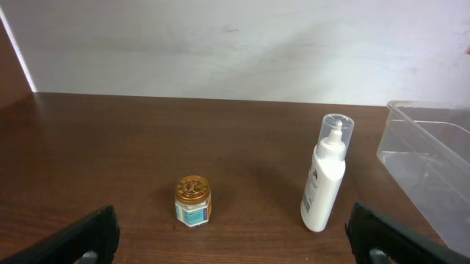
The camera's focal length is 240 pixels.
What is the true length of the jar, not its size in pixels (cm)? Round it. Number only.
6
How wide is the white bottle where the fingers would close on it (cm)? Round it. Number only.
3
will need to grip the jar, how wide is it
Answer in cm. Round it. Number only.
4
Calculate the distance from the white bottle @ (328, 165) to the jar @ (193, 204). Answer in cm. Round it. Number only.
15
